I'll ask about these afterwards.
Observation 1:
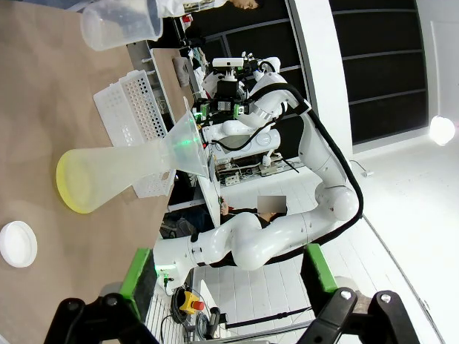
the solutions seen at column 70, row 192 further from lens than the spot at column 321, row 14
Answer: nope
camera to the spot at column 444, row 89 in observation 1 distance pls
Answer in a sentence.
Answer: The spot at column 444, row 89 in observation 1 sits about 3.87 meters away.
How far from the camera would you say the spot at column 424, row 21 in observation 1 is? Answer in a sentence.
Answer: The depth is 3.61 meters.
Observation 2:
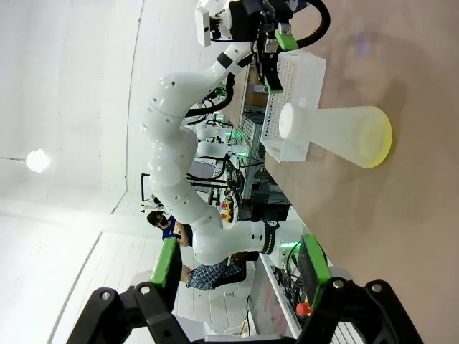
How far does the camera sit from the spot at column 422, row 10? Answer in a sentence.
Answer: The depth is 0.26 meters.
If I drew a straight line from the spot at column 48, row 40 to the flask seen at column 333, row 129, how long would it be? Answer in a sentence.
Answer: I'd say 4.97 meters.
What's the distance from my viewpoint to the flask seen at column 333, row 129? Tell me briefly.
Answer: Estimated at 0.29 meters.
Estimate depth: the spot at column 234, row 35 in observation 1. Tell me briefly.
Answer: Depth: 3.91 meters.
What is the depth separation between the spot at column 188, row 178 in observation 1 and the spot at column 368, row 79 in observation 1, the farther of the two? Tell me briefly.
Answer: 1.38 meters farther.
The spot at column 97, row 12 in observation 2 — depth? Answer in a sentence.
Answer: It's about 3.29 meters away.
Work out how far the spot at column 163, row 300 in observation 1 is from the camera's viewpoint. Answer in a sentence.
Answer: Its depth is about 0.85 meters.
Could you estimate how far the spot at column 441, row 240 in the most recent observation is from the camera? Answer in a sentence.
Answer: The spot at column 441, row 240 in the most recent observation sits about 0.24 meters away.
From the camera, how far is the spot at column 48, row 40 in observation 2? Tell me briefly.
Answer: About 3.24 meters.
